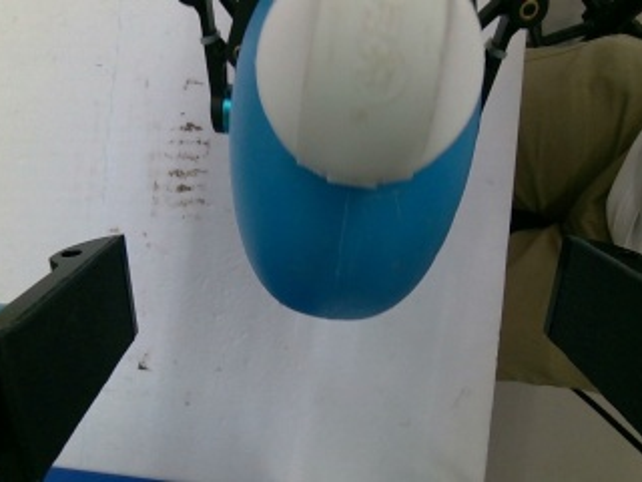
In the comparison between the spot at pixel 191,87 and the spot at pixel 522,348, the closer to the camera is the spot at pixel 191,87.
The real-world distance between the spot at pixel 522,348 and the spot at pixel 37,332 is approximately 18.1 inches.
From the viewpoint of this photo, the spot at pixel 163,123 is 12.5 inches away.
